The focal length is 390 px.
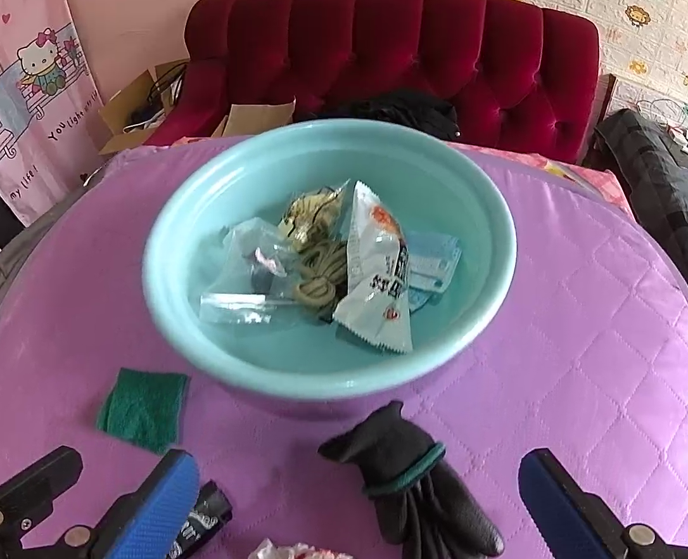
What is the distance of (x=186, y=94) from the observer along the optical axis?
3.483 feet

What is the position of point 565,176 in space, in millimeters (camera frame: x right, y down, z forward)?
(309, -158, 478)

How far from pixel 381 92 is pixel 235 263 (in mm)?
927

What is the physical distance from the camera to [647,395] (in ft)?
0.821

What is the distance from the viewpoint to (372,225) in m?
0.312

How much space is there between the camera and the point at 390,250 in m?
0.309

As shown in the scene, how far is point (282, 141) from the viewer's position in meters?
0.356

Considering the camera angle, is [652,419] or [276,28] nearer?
[652,419]

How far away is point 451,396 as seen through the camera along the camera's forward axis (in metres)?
0.278

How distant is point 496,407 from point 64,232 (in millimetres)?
547

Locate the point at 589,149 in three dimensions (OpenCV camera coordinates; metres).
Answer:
(0.897, -0.525, 1.192)

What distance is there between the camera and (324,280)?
11.84 inches

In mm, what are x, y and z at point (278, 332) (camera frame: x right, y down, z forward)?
(-55, 44, 323)

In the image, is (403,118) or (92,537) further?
(403,118)

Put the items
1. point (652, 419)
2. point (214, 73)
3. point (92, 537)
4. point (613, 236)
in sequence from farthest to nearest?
point (214, 73) > point (613, 236) > point (652, 419) > point (92, 537)

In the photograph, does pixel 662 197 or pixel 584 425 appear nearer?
pixel 584 425

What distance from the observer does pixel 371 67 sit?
39.55 inches

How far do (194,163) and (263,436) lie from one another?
1.248 ft

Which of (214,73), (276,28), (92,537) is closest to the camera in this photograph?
(92,537)

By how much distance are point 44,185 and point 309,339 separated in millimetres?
1359

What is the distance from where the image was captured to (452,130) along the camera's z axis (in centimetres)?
95.4

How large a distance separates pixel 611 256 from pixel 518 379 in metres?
0.196

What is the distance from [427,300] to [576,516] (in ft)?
0.855
